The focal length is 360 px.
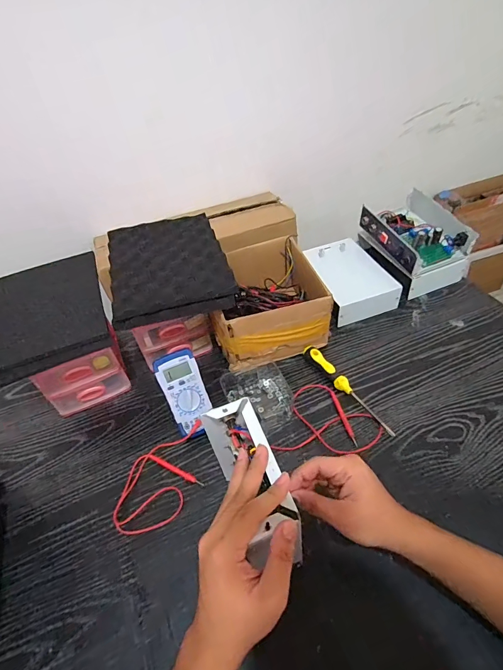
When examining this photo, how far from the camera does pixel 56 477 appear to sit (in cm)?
57.0

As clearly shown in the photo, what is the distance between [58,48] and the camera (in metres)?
1.118

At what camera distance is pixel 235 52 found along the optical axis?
46.91 inches

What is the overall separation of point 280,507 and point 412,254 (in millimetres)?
575

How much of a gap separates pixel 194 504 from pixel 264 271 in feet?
1.559

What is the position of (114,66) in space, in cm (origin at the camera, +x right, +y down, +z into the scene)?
(-46.4, -90.9, 121.9)

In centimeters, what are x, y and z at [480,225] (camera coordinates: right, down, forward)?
(100.6, -47.9, 157.8)

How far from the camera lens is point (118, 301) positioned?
1.867ft

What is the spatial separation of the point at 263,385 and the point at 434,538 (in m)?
0.349

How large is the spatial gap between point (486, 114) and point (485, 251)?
550 mm

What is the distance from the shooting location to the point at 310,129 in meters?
1.339

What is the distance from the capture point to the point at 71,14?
1116mm

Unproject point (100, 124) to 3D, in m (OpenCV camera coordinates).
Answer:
(-0.541, -0.758, 1.292)

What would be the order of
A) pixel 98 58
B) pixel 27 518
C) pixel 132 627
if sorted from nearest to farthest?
pixel 132 627, pixel 27 518, pixel 98 58

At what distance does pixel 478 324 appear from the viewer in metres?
0.716

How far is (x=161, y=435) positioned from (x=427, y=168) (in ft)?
4.576

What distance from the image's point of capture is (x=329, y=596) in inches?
17.40

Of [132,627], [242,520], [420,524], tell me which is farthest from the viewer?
[132,627]

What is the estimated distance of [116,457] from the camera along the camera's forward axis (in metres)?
0.590

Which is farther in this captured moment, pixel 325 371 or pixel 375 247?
pixel 375 247

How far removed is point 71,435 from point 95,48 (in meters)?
1.256

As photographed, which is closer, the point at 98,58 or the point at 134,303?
the point at 134,303

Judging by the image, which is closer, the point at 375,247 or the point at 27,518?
the point at 27,518
